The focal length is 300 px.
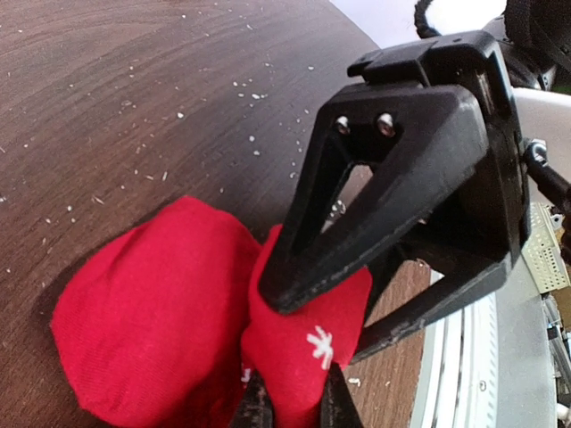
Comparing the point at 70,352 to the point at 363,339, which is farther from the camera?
the point at 363,339

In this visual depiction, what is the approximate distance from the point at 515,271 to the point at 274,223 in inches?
18.90

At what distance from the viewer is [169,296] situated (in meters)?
0.082

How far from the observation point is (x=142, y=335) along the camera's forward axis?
0.239 feet

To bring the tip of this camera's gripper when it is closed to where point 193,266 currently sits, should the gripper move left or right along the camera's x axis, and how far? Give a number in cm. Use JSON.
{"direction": "left", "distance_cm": 3.3}

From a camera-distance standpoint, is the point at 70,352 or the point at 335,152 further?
the point at 335,152

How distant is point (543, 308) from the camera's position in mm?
520

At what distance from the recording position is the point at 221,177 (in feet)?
0.440

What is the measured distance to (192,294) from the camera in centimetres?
8.7

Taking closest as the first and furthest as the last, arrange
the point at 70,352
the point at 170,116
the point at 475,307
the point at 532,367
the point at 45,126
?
the point at 70,352, the point at 45,126, the point at 170,116, the point at 475,307, the point at 532,367

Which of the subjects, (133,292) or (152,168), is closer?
(133,292)

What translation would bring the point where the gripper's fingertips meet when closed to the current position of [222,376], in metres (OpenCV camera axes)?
(-0.024, -0.003, -0.008)

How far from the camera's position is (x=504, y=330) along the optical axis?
0.901 ft

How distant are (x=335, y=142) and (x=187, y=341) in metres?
0.082

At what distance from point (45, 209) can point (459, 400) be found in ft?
0.868

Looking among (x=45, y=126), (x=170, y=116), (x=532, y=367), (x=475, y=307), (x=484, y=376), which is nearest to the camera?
(x=45, y=126)

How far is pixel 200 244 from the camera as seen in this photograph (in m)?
0.096

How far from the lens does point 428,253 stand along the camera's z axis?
0.396 feet

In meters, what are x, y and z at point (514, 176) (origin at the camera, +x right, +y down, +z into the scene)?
(0.077, -0.016, 0.084)

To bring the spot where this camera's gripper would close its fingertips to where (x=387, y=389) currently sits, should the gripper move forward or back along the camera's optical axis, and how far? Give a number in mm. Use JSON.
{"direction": "forward", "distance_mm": 44}

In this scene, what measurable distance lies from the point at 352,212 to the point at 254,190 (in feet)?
0.249

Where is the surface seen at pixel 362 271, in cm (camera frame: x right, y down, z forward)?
(2.4, 1.7, 10.3)

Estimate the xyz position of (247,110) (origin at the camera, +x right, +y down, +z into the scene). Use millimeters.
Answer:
(-28, -67, 168)

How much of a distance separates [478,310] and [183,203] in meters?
0.276

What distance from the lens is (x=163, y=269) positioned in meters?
0.085

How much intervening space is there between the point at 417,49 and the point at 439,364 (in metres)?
0.190

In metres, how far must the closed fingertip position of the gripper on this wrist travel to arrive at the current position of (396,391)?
0.084
